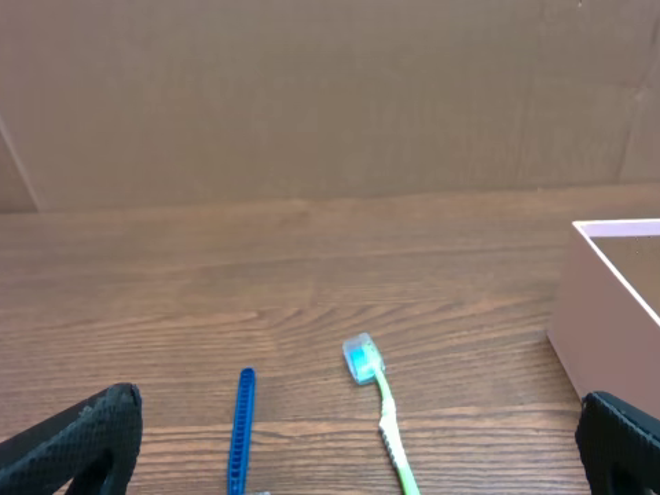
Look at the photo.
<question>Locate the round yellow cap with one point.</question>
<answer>I'd need a view that shows the round yellow cap, and this one doesn't.</answer>
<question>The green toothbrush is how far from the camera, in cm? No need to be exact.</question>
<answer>Depth: 28 centimetres.</answer>
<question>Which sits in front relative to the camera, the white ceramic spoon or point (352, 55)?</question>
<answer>I can't answer that: there isn't a white ceramic spoon in the photo.</answer>
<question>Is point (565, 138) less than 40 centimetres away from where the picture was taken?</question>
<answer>no</answer>
